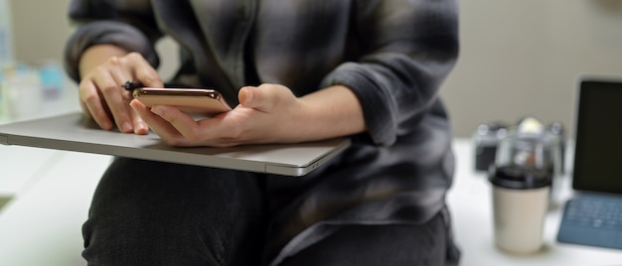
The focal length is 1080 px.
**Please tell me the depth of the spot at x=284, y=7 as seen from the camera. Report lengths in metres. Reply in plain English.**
Approximately 1.31 m.

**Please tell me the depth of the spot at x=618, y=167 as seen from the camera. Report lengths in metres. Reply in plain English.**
Approximately 1.73 m.

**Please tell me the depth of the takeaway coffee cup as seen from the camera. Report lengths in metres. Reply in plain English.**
Approximately 1.52 m.

